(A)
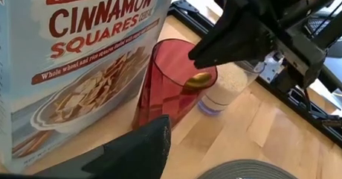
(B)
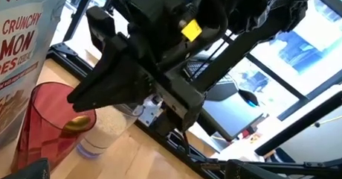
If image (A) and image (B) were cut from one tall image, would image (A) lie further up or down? down
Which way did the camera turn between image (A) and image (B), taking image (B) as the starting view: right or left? left
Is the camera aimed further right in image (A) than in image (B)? no
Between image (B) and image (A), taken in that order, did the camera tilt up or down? down
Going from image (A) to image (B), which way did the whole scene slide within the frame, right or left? left
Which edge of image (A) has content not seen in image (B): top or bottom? bottom
